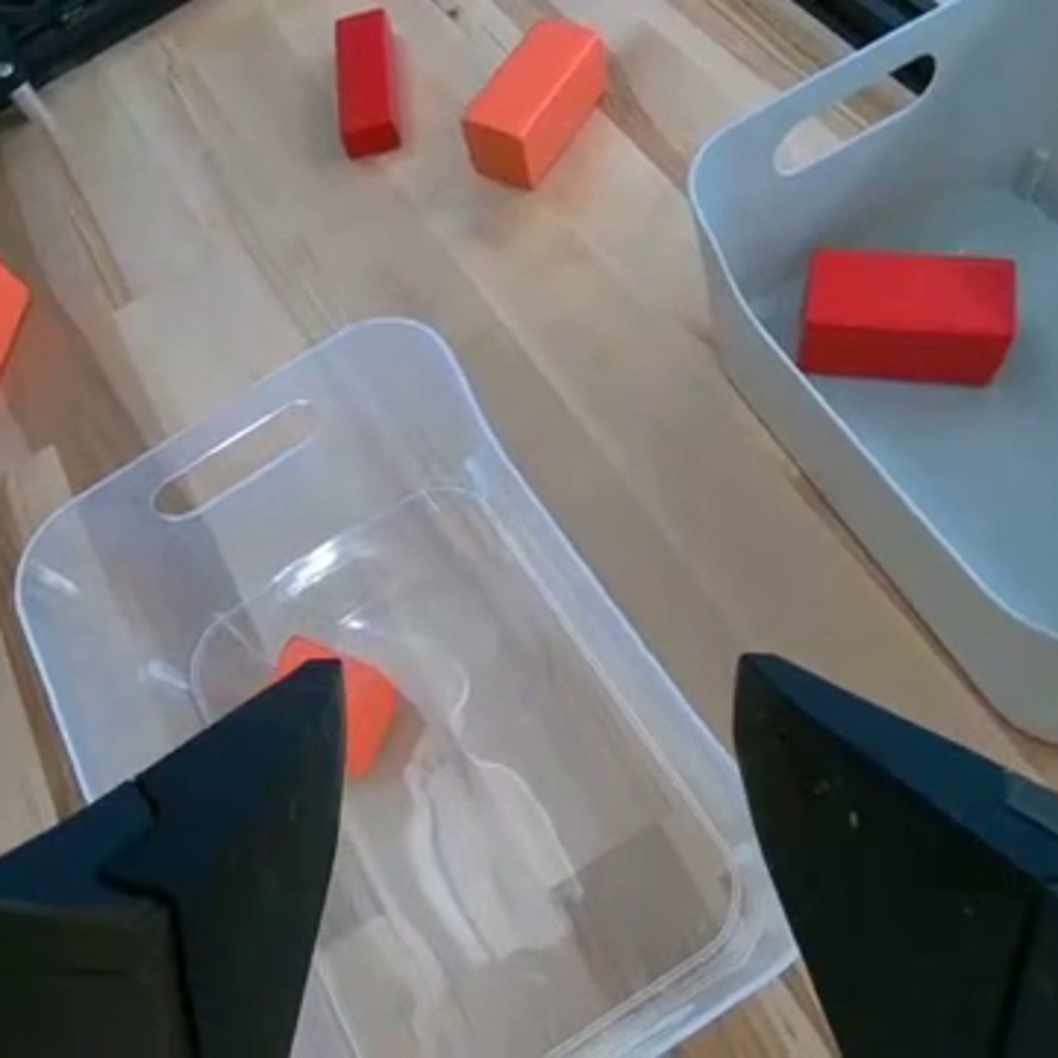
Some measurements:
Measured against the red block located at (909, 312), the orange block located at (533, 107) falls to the left in the image.
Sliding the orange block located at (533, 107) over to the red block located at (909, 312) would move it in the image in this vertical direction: down.
